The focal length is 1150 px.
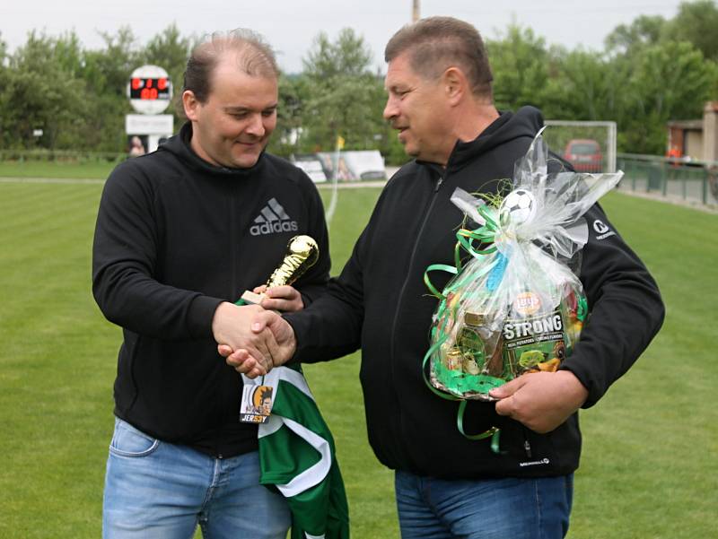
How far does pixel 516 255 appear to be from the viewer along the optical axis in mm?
3000

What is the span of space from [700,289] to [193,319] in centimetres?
1250

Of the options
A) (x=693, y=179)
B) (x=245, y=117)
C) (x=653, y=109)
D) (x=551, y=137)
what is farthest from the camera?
(x=653, y=109)

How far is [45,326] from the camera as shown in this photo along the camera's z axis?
11.8m

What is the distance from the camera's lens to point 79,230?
22594 millimetres

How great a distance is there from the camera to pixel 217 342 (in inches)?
130

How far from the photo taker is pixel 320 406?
27.9 ft

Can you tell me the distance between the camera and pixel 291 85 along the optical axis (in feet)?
218

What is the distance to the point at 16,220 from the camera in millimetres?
24484

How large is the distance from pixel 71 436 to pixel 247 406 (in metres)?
4.58

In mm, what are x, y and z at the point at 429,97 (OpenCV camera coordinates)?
(202, -493, 3297)

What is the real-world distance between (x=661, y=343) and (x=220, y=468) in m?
8.40

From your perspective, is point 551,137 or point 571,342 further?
point 551,137

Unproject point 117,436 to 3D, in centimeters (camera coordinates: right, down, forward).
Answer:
(-74, 51, 351)

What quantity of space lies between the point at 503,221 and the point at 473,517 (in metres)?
0.84

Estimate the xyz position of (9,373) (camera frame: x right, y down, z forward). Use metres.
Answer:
(-2.89, 0.86, 9.52)

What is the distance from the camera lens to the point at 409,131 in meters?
3.35

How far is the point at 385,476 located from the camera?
6961mm

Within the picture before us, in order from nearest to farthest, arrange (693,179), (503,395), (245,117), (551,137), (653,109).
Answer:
(503,395), (245,117), (693,179), (551,137), (653,109)

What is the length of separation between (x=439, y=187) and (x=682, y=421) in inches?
214

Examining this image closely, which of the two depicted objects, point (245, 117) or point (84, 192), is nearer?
point (245, 117)

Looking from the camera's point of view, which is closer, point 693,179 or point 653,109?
point 693,179

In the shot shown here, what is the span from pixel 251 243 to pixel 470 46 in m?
0.90
